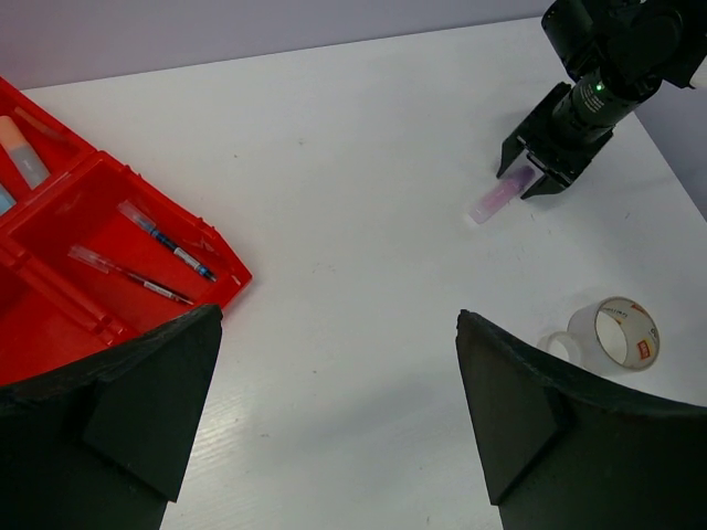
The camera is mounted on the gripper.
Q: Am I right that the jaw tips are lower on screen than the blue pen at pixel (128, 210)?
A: Yes.
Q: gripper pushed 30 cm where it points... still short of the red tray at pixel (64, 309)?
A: No.
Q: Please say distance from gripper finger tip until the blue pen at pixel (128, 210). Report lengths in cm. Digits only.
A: 39.0
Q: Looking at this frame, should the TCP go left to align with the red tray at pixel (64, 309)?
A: Yes.
